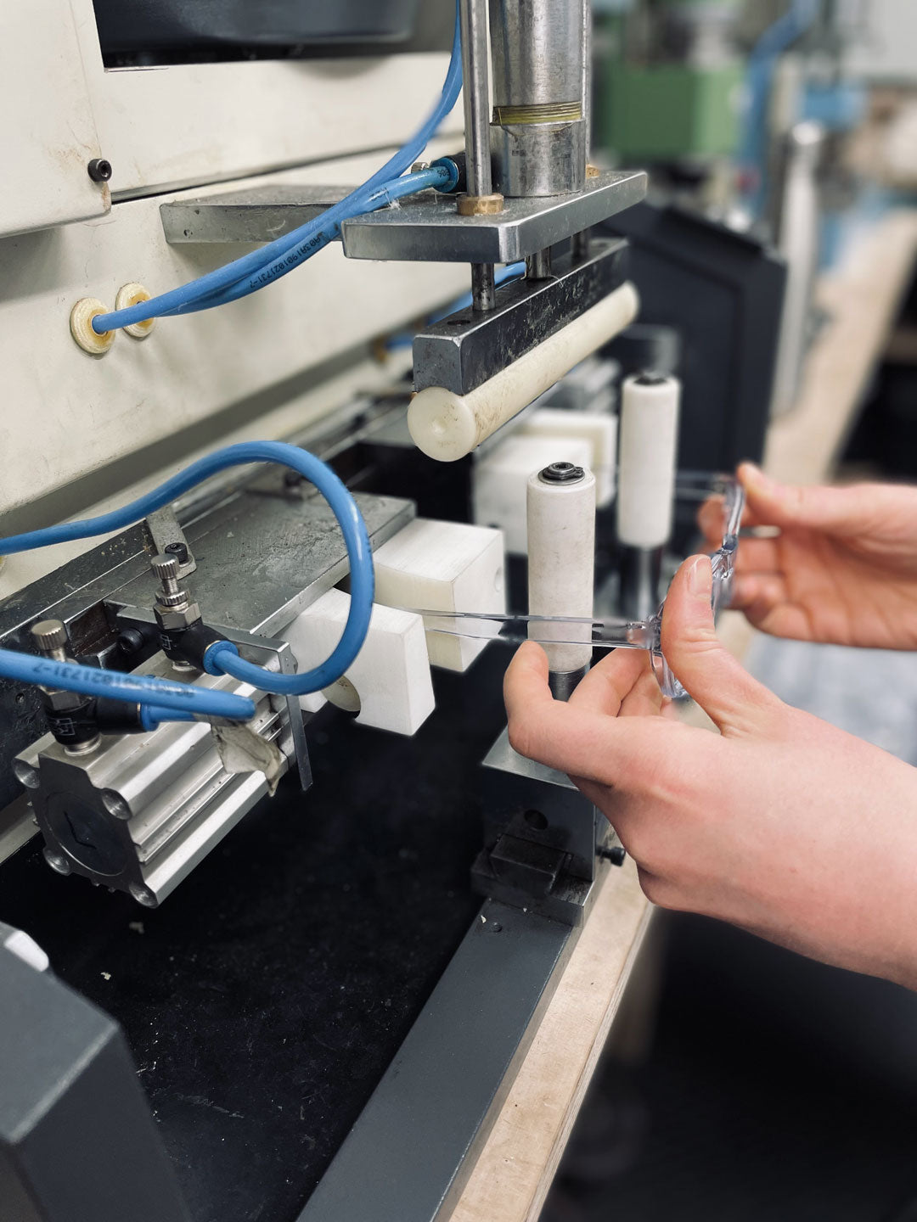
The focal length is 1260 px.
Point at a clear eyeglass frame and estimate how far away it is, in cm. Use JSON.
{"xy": [616, 626], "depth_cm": 64.7}
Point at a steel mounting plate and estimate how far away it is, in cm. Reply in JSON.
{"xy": [491, 231], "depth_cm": 53.5}
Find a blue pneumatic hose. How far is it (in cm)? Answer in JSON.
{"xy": [323, 233], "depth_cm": 59.6}
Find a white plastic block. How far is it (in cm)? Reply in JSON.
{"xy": [443, 580], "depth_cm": 60.7}
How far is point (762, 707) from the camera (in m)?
0.582
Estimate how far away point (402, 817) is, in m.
0.731
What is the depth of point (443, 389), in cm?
56.5
